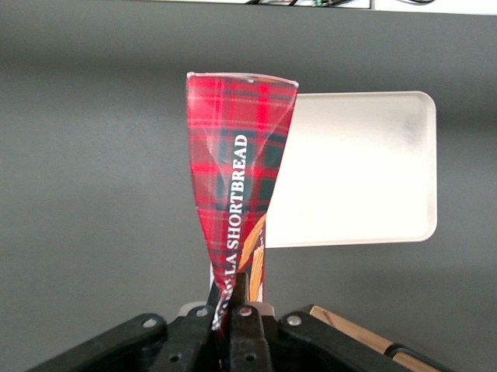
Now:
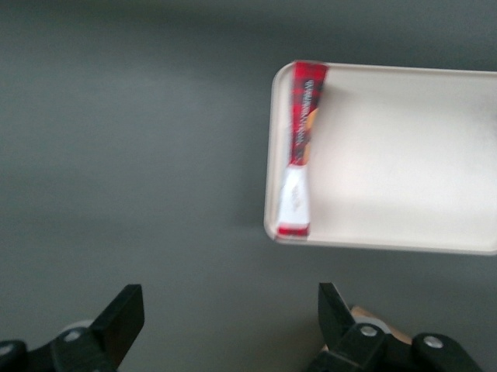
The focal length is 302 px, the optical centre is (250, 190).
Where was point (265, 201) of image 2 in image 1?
hidden
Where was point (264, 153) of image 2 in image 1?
hidden
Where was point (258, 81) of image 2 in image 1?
hidden
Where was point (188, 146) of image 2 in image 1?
[151, 172]
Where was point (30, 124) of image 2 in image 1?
[7, 165]
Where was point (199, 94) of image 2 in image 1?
[157, 128]
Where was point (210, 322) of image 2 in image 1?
hidden
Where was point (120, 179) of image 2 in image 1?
[91, 207]
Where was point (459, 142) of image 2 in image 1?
[379, 149]
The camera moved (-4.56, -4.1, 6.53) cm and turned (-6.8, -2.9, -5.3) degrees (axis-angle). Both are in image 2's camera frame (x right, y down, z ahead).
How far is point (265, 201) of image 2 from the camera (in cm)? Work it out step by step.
Same point in image 1: hidden, so can't triangulate
Depth ≈ 47.2 cm
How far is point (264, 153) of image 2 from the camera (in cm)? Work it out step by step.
Same point in image 1: hidden, so can't triangulate
Depth ≈ 45.9 cm
